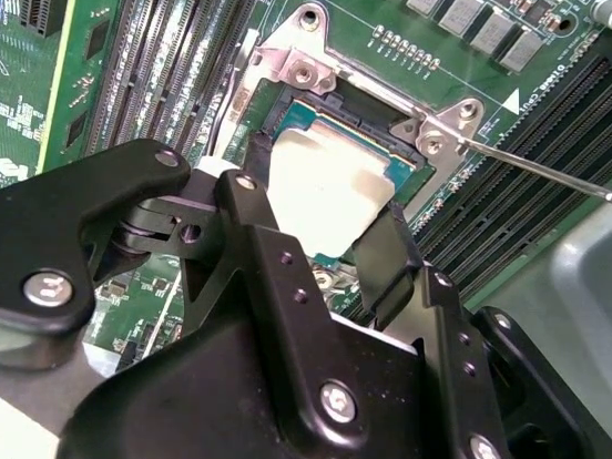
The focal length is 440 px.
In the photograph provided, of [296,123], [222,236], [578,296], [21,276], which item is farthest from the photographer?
[578,296]

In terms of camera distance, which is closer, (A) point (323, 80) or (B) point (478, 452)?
(B) point (478, 452)

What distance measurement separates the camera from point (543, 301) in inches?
6.55

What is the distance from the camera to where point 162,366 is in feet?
0.21

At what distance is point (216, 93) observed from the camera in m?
0.13

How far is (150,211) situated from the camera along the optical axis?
0.10 metres

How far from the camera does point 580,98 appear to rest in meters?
0.13

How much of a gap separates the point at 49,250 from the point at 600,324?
15.9 cm

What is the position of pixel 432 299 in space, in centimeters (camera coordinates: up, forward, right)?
(-1.7, 11.1, 3.1)

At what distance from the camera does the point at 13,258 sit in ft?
0.21

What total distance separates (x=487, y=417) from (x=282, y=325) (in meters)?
0.04

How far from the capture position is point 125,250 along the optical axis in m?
0.10

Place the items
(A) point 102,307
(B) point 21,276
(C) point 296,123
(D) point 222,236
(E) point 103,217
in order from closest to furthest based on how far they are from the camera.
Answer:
1. (B) point 21,276
2. (E) point 103,217
3. (D) point 222,236
4. (C) point 296,123
5. (A) point 102,307

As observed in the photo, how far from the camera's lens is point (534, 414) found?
10.3 cm

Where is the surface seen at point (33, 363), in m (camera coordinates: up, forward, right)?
(-0.019, 0.060, -0.038)

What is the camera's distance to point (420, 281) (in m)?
0.12

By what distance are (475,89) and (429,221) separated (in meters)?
0.05

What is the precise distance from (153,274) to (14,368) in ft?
0.43

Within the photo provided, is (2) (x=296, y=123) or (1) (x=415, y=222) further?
(1) (x=415, y=222)

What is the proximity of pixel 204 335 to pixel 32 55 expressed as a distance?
0.11 meters

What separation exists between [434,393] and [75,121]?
117 millimetres

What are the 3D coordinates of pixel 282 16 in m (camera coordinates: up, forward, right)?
(0.059, 0.120, -0.007)
